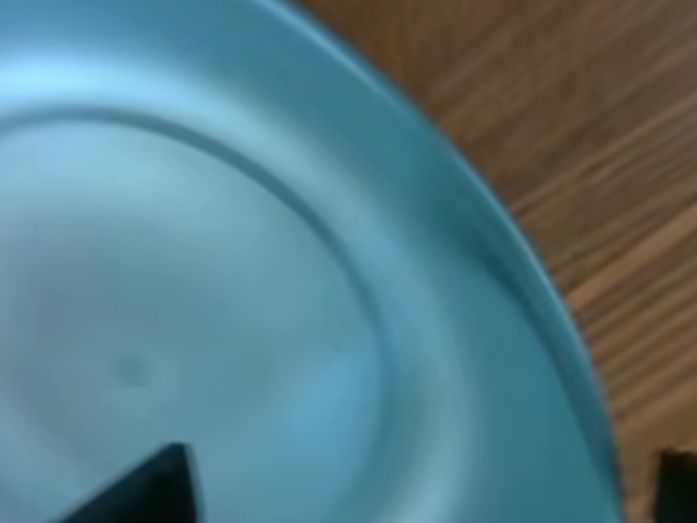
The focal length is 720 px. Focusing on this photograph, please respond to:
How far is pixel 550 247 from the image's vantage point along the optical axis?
132 mm

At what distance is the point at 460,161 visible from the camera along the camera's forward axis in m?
0.128

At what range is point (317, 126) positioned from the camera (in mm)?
135

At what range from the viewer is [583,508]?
154 millimetres

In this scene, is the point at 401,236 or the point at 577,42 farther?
the point at 401,236

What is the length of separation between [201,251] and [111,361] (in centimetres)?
3.8

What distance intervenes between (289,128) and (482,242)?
0.043 m

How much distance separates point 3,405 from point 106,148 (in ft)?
0.245

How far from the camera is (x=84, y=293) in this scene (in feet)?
0.550

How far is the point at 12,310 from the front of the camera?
6.86 inches

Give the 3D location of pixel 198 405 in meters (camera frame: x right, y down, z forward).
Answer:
(-0.033, 0.033, 0.172)

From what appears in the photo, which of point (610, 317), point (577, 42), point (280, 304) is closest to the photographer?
point (577, 42)

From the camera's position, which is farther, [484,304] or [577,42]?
[484,304]

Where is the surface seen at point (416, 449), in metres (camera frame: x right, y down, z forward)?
(0.016, 0.043, 0.164)

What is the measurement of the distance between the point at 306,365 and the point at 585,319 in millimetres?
62

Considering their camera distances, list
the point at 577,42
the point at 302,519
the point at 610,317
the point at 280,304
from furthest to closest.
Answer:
the point at 302,519
the point at 280,304
the point at 610,317
the point at 577,42

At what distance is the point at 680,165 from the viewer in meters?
0.119

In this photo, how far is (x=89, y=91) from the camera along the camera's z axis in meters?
0.146

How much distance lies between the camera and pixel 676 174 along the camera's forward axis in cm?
12.0

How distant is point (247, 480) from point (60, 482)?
48mm

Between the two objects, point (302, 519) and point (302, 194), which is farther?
point (302, 519)

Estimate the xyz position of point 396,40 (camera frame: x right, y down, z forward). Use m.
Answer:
(0.009, -0.038, 0.122)
